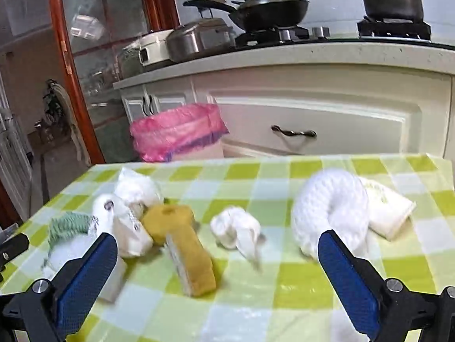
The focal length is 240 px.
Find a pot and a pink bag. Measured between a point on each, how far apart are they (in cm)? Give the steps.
Pot: pixel (272, 10), depth ≈ 65.1 cm
Pink bag: pixel (182, 129), depth ≈ 52.7 cm
Difference in the image plane ≈ 49.0 cm
Depth difference = 65.1 − 52.7 = 12.4 cm
Straight-line distance = √(difference in the image plane² + depth difference²) = √(49.0² + 12.4²) = 50.5 cm
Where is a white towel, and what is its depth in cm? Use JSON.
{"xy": [390, 208], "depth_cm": 21.5}
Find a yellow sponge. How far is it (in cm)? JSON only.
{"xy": [191, 259], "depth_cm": 20.2}
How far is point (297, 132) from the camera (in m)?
0.569
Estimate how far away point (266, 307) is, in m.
0.191
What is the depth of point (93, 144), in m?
1.402
